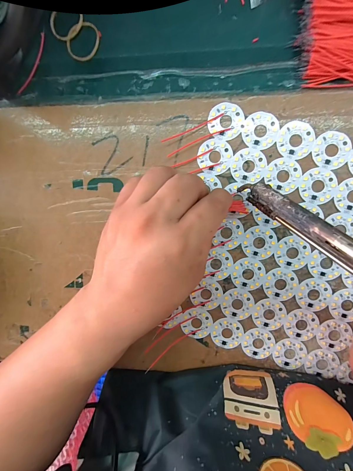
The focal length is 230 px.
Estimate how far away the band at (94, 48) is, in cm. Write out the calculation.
Opposite edges: (97, 29), (72, 58)
Physical size: about 3.5 cm
Apparent size = sqrt((97 - 72)^2 + (58 - 29)^2) = 38 px
Depth = focal length * physical size / apparent size = 230 * 3.5 / 38 = 21.2 cm
